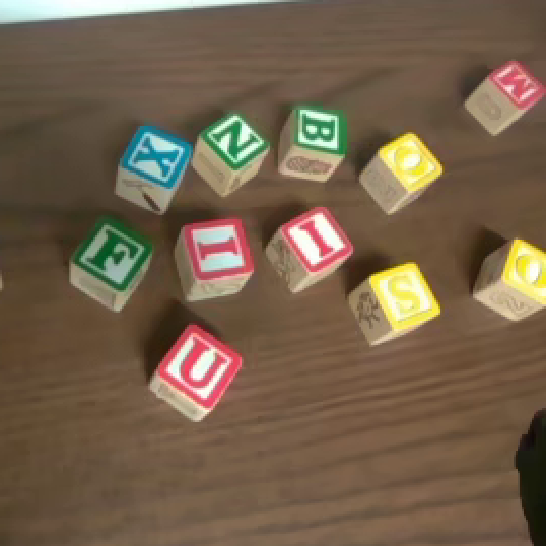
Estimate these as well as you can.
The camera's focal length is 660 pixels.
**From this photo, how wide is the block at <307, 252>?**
Around 40mm.

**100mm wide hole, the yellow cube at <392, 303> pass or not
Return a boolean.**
True

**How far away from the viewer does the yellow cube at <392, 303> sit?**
Around 330mm.

